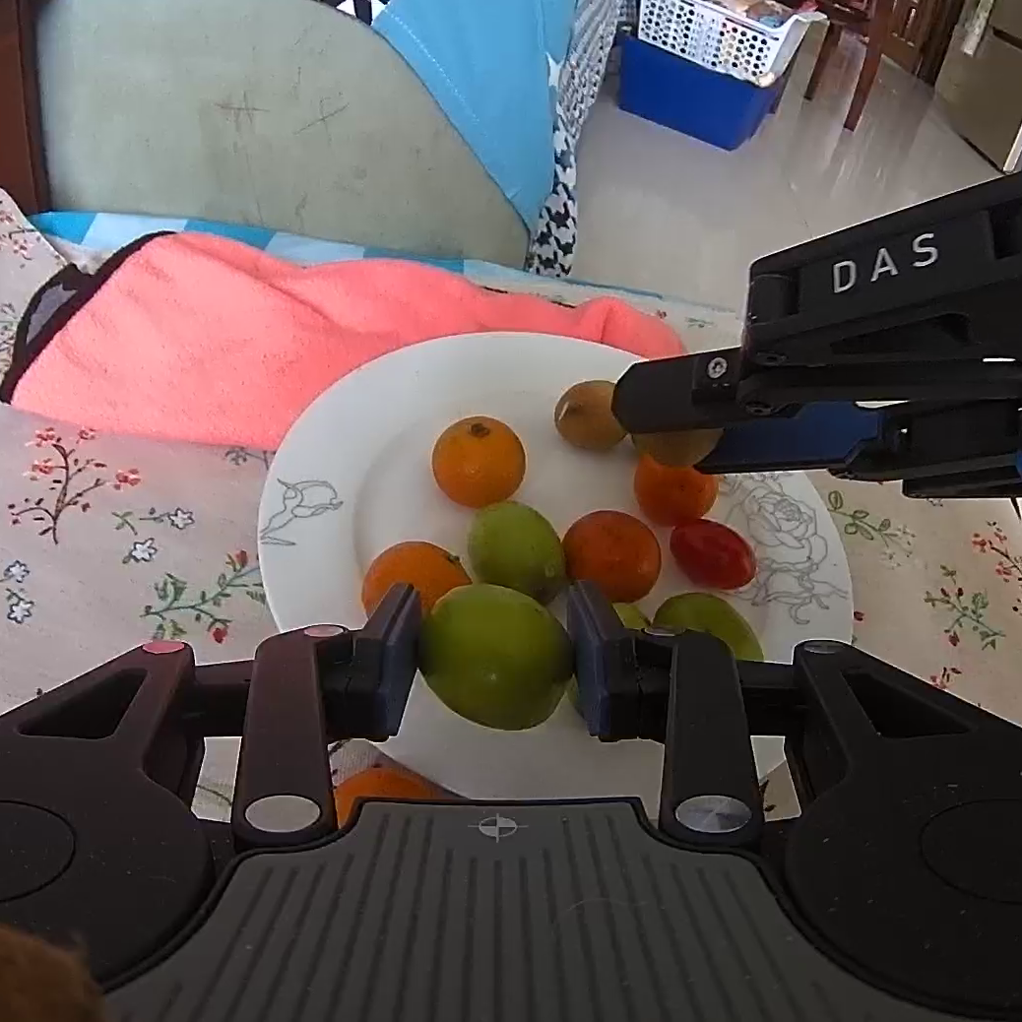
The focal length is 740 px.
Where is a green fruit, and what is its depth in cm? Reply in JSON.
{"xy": [496, 660], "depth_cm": 12.8}
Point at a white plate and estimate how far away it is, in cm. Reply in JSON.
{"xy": [349, 490], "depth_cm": 24.1}
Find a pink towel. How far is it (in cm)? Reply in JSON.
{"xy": [206, 340], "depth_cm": 27.2}
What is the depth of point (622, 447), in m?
0.29
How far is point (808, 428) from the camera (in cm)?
18.5
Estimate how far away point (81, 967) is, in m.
0.04
